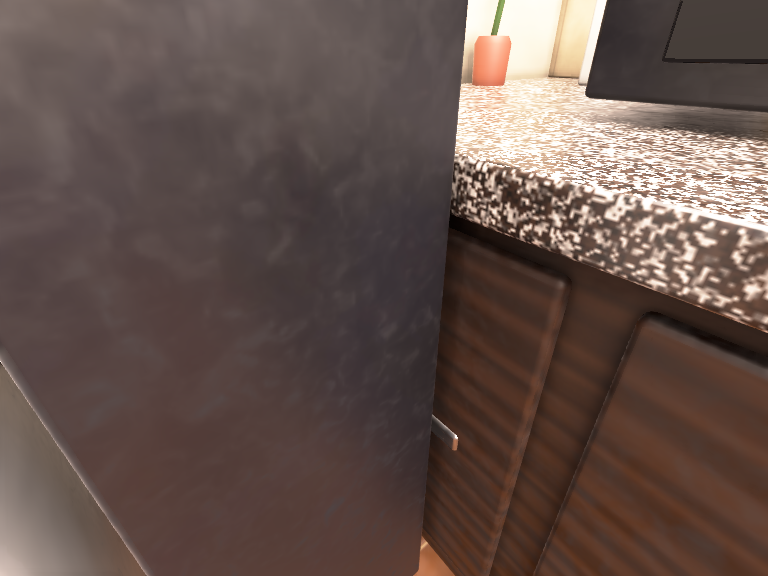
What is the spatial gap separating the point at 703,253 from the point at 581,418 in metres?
0.260

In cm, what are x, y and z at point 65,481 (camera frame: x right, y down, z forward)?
(-52.4, 31.8, 64.2)

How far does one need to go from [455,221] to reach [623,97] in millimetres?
316

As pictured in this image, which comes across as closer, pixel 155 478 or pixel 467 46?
pixel 155 478

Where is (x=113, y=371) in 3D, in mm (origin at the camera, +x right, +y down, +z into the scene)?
(-194, 60, 279)

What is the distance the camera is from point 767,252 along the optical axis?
246mm

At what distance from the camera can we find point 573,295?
0.417 metres

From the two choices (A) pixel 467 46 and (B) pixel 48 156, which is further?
(A) pixel 467 46

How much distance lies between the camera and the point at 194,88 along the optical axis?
0.241 m

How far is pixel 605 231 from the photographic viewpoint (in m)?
0.320

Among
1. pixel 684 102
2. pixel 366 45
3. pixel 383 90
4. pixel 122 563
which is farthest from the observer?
pixel 122 563

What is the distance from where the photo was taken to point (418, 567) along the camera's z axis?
877 mm

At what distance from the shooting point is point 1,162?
0.659 ft

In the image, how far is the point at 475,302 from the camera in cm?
50.9

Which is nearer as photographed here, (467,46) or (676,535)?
(676,535)

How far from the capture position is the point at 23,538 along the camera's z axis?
1.412 ft

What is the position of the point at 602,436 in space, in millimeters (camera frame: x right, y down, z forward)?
(237, 161, 424)

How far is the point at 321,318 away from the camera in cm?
38.5

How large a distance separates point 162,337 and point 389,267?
220 mm

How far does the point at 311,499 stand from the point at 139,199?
419mm

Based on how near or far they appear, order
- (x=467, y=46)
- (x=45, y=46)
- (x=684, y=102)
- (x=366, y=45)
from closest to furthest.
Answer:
1. (x=45, y=46)
2. (x=366, y=45)
3. (x=684, y=102)
4. (x=467, y=46)

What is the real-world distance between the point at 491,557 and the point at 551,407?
0.398 metres

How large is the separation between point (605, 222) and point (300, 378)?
0.314m
